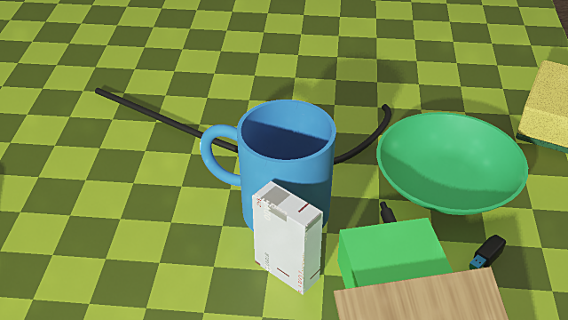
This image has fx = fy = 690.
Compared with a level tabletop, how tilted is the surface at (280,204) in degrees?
0
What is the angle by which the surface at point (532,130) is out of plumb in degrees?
0
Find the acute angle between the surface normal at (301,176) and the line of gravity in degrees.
89
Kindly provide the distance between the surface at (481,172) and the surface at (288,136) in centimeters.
18.5
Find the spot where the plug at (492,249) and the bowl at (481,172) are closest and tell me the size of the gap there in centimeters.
2.0
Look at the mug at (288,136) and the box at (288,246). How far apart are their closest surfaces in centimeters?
0.6
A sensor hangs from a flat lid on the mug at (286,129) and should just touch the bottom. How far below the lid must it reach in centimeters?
8.8
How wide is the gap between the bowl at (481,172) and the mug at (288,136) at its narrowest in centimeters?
4.7
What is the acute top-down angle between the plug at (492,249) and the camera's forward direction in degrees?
44
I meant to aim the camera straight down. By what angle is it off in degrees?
48
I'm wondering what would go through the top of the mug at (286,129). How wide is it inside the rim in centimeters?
7.2
